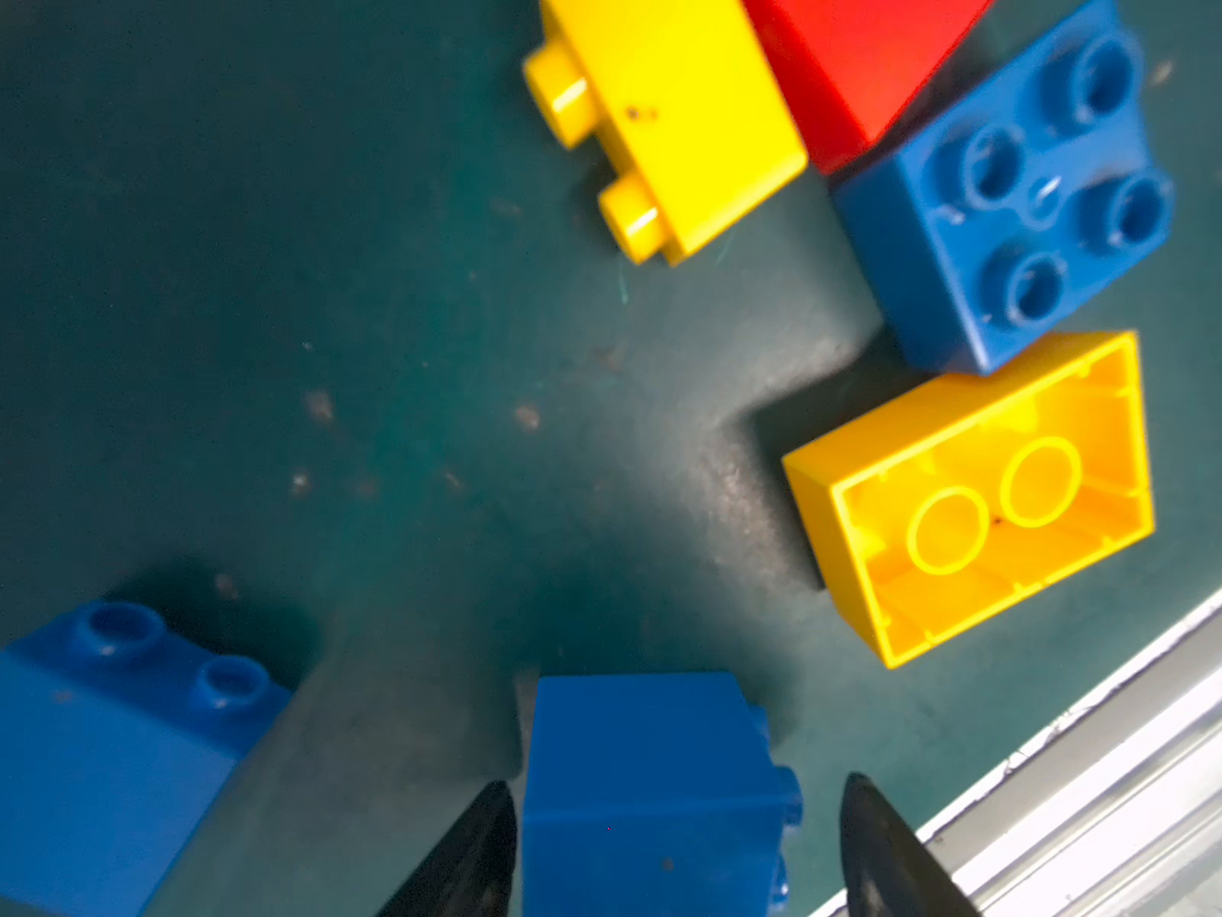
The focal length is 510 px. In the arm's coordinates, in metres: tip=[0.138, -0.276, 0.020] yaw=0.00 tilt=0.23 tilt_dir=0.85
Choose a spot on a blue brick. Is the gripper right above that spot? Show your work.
Blue brick: at (661, 807)
Going straight down, the gripper lands at: (671, 782)
Error right in the image ≈ -0.004 m
Error up in the image ≈ 0.013 m, after correcting for the viewing angle (in raw pixels, the point is below the landing spot)
Image right, in the arm's axes = (cos(yaw), sin(yaw)) = (cos(0.00), sin(0.00)) = (1.000, 0.000)
Image up, in the arm's axes = (-sin(yaw), cos(yaw)) = (0.000, 1.000)
Move = error right × image right + error up × image up = -0.004 × (1.000, 0.000) + 0.013 × (0.000, 1.000) = (-0.004, 0.013) m
Target = tip + move = (0.138, -0.276) + (-0.004, 0.013) = (0.134, -0.263) m
Length of the move = √((-0.004)² + 0.013²) = 0.014 m
Lined up (within 0.02 m)? 0.014 < 0.02, so yes
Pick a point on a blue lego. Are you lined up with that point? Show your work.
Blue lego: at (1017, 205)
Going straight down, the gripper lands at: (671, 782)
Error right in the image ≈ 0.049 m
Error up in the image ≈ 0.091 m
Image right, in the arm's axes = (cos(yaw), sin(yaw)) = (cos(0.00), sin(0.00)) = (1.000, 0.000)
Image up, in the arm's axes = (-sin(yaw), cos(yaw)) = (0.000, 1.000)
Move = error right × image right + error up × image up = 0.049 × (1.000, 0.000) + 0.091 × (0.000, 1.000) = (0.049, 0.091) m
Target = tip + move = (0.138, -0.276) + (0.049, 0.091) = (0.187, -0.185) m
Length of the move = √(0.049² + 0.091²) = 0.103 m
Lined up (within 0.02 m)? 0.103 ≥ 0.02, so no
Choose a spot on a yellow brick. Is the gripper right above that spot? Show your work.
Yellow brick: at (982, 485)
Going straight down, the gripper lands at: (671, 782)
Error right in the image ≈ 0.053 m
Error up in the image ≈ 0.051 m
Image right, in the arm's axes = (cos(yaw), sin(yaw)) = (cos(0.00), sin(0.00)) = (1.000, 0.000)
Image up, in the arm's axes = (-sin(yaw), cos(yaw)) = (0.000, 1.000)
Move = error right × image right + error up × image up = 0.053 × (1.000, 0.000) + 0.051 × (0.000, 1.000) = (0.053, 0.051) m
Target = tip + move = (0.138, -0.276) + (0.053, 0.051) = (0.191, -0.225) m
Length of the move = √(0.053² + 0.051²) = 0.074 m
Lined up (within 0.02 m)? 0.074 ≥ 0.02, so no
